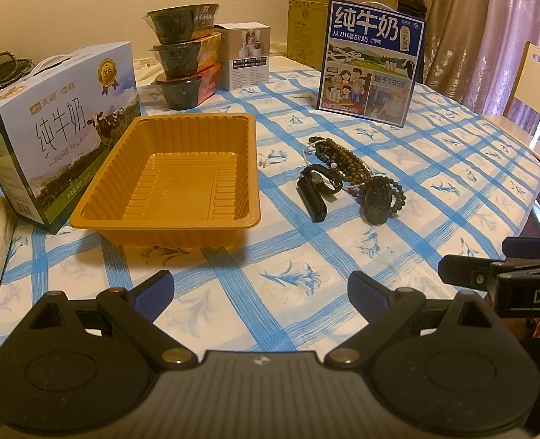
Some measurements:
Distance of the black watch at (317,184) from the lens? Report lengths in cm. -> 42 centimeters
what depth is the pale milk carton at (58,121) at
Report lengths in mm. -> 286 millimeters
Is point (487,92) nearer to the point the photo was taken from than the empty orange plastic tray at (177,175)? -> no
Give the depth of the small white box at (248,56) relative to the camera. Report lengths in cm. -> 69 centimeters
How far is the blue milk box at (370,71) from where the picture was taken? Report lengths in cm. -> 57 centimeters
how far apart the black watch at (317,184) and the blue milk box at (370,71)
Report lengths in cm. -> 36 centimeters
